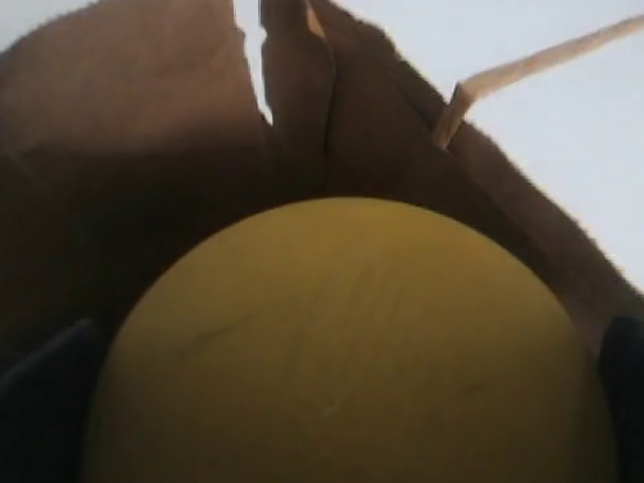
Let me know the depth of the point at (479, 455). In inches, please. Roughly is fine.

about 3 inches

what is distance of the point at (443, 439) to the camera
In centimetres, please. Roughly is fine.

about 7 centimetres

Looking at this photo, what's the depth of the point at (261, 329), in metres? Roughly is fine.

about 0.09 metres

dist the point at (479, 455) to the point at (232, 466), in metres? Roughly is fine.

about 0.03 metres

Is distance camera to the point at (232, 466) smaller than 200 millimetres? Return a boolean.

true

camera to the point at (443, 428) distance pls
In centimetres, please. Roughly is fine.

about 8 centimetres

